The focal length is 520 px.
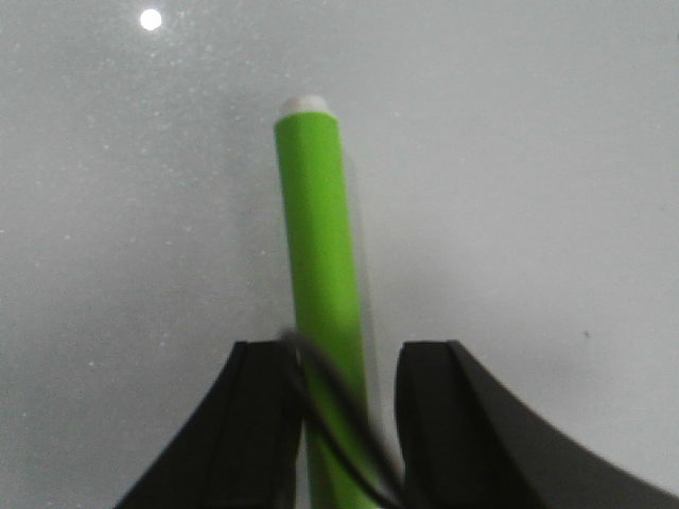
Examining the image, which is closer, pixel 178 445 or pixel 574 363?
pixel 178 445

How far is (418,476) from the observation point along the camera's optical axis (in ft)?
0.267

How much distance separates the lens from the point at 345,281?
0.112 meters

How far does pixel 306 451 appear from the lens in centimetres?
11.7

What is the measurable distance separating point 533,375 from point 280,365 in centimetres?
6.8

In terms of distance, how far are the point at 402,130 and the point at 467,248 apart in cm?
3.4

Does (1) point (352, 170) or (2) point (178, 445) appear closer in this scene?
(2) point (178, 445)

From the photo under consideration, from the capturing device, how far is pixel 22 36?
13.2cm

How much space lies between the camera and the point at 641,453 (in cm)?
13.0

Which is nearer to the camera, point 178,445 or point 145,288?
point 178,445

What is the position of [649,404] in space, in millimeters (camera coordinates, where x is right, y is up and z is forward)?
(78, -40, 131)

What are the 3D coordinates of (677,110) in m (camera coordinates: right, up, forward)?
(0.090, 0.035, 0.139)

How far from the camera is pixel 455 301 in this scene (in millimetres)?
131

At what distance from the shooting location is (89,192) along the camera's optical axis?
0.425ft

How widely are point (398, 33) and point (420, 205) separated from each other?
0.149ft

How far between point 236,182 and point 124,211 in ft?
0.092

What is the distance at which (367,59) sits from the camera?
13.6cm

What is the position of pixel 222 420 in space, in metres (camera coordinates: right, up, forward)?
(-0.018, -0.028, 0.083)

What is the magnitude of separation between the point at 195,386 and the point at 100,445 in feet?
0.084

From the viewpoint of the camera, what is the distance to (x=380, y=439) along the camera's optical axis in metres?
0.118

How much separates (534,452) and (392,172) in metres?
0.078
